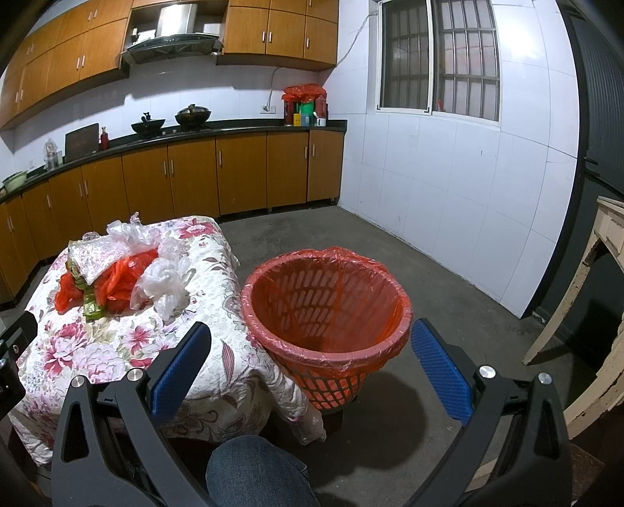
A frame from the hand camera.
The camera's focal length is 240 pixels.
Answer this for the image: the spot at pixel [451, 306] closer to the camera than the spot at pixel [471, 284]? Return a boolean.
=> true
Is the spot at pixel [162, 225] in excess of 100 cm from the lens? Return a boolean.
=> false
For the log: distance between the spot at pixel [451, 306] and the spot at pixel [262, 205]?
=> 165.0 cm
